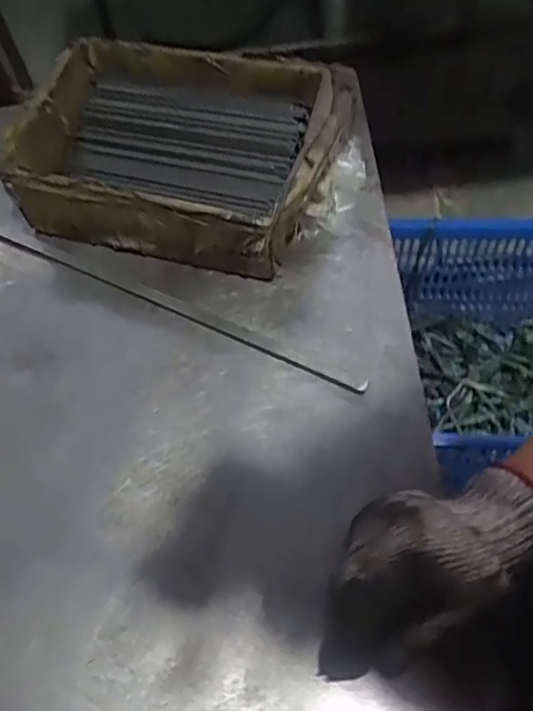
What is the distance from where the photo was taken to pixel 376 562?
13.05 inches

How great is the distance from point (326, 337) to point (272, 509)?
13.6cm

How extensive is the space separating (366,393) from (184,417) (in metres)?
0.133

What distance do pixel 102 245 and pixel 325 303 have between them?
199mm

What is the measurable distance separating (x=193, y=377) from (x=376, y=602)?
0.691 feet

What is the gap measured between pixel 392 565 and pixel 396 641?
0.129ft

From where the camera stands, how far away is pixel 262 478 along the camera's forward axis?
427 millimetres

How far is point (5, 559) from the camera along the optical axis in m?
0.403

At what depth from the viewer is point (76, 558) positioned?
1.321ft

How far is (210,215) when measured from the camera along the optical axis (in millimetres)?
447

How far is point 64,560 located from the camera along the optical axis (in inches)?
15.84

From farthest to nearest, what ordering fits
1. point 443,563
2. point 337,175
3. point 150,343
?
1. point 337,175
2. point 150,343
3. point 443,563

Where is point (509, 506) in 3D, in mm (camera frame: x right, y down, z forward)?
(140, 87, 365)

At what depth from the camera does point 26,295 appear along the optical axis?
515 millimetres

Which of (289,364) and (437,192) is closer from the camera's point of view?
(289,364)

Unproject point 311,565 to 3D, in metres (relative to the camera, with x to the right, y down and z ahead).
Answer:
(0.029, 0.133, 0.398)

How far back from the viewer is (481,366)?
46.22 inches

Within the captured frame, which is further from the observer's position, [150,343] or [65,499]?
[150,343]

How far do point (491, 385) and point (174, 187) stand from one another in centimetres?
79.4

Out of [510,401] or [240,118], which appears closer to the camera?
[240,118]

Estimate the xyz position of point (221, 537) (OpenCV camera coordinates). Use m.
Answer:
(-0.030, 0.119, 0.409)

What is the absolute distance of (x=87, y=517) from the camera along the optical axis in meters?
0.416

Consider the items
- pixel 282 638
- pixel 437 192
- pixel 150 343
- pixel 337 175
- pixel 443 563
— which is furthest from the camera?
pixel 437 192
